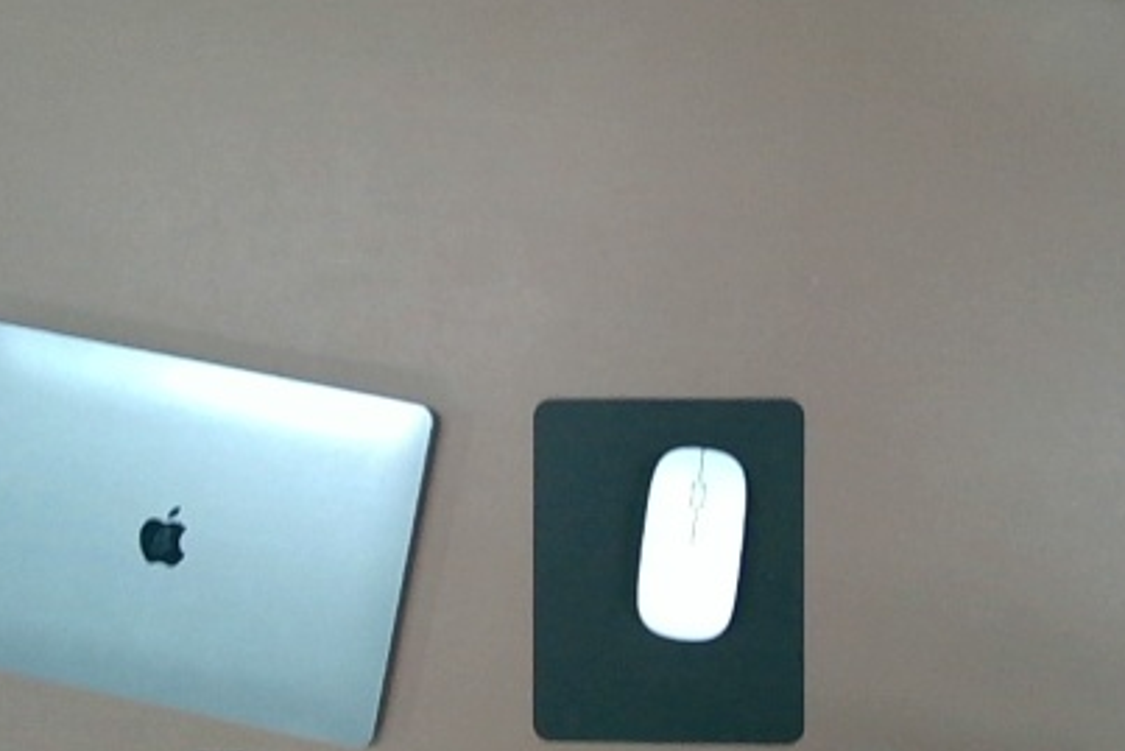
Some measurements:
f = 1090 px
For a close-range photo scan at the same distance, which of the silver laptop or the mouse would take more shots to cover completely?
Answer:
The silver laptop.
If the two vertical halves of the frame changed places, would the silver laptop be found to the right of the centre line?
Answer:
Yes.
To push the silver laptop off the farther of the photo's left and right edges, which side of it do I poke, left or right?
Answer:
Left.
After setting the jaws for the silver laptop and then reaching for the mouse, is the jaw gap too wide or too narrow?
Answer:
Too wide.
